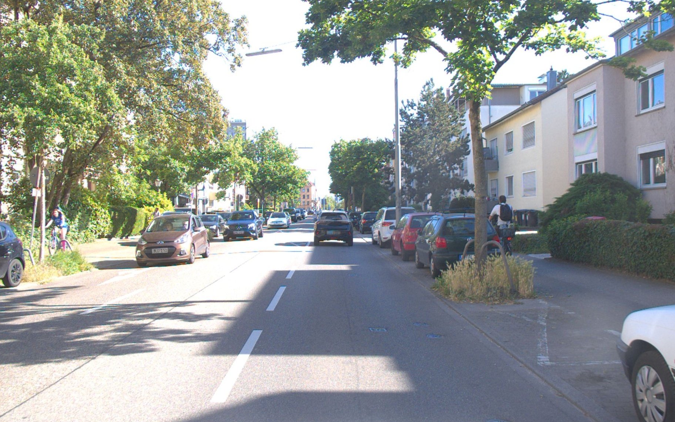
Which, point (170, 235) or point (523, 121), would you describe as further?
point (523, 121)

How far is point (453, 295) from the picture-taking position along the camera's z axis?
418 inches

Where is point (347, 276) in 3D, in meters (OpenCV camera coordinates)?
(0.25, 1.50, 14.41)

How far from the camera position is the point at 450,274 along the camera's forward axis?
437 inches

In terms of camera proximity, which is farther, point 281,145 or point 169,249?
point 281,145

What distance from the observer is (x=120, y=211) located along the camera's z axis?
3318 centimetres

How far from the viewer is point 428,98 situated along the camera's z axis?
47114 mm

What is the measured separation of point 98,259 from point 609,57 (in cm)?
1786

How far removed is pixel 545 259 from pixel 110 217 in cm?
2305

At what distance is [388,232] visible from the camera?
24.4 m

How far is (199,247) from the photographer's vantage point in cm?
1906

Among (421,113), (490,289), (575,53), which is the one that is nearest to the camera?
(575,53)

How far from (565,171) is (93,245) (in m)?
28.0

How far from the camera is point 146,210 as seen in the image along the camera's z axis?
139 feet

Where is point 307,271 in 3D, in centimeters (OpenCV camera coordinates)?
(-81, 150, 1572)

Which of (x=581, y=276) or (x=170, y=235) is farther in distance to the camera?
(x=170, y=235)

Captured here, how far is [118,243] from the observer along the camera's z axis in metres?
30.8

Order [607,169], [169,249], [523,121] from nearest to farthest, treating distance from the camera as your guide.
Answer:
[169,249]
[607,169]
[523,121]

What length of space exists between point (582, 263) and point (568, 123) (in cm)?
1787

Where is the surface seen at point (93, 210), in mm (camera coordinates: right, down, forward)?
(-12280, -2, 30201)

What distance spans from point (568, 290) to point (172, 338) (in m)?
7.25

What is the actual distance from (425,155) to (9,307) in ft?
128

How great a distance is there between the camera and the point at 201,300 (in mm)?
10374
